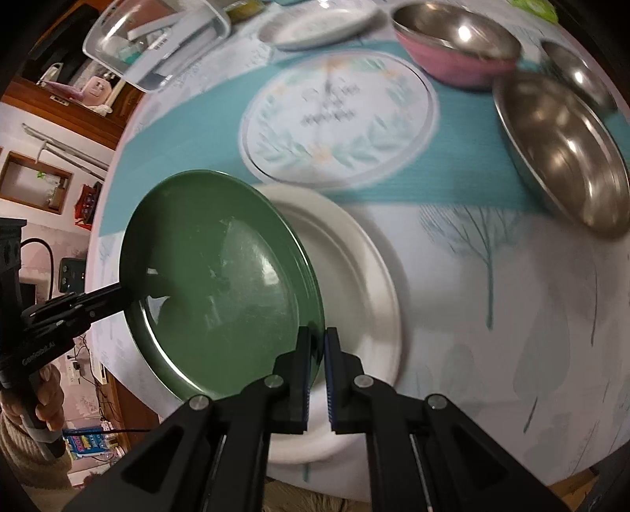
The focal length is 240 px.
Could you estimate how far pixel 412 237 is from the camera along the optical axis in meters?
0.156

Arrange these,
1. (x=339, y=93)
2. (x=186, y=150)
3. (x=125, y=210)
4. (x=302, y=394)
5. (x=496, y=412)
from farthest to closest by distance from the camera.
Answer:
(x=125, y=210) > (x=186, y=150) > (x=339, y=93) > (x=496, y=412) > (x=302, y=394)

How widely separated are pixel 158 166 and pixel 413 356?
39.6 cm

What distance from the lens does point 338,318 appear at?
0.166 m

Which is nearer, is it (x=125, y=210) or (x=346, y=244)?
(x=346, y=244)

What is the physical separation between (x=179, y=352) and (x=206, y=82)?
1.332 feet

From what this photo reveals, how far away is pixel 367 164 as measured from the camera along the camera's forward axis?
0.172 meters

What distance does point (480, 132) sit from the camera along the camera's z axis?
0.141 m

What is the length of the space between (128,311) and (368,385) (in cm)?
19.5

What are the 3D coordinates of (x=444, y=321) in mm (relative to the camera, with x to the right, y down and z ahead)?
(85, 34, 142)

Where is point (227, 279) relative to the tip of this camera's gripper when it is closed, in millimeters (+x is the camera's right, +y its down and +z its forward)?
(-56, -31, 13)

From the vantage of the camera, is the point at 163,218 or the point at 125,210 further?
the point at 125,210

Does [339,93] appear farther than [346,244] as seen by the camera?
Yes

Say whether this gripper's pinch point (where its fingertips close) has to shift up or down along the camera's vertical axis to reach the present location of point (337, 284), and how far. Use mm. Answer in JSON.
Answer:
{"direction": "up", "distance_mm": 27}

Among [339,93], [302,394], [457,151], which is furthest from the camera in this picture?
[339,93]

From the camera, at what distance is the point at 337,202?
0.581 feet

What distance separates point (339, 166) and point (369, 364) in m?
0.148

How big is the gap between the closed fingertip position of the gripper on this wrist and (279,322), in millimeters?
25

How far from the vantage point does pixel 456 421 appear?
0.174 ft

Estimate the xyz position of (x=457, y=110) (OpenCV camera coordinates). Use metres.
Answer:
(0.124, -0.141, 0.149)

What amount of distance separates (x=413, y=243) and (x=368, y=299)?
5.1cm

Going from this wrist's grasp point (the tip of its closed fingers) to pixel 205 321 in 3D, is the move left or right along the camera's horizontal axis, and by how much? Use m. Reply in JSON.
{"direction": "left", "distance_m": 0.077}

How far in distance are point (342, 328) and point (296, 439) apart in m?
0.094

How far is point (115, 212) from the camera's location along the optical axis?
32.4cm

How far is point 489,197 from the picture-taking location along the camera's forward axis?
13.7 centimetres

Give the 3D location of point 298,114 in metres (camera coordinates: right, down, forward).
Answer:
(-0.018, -0.155, 0.201)

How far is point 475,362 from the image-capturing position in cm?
13.0
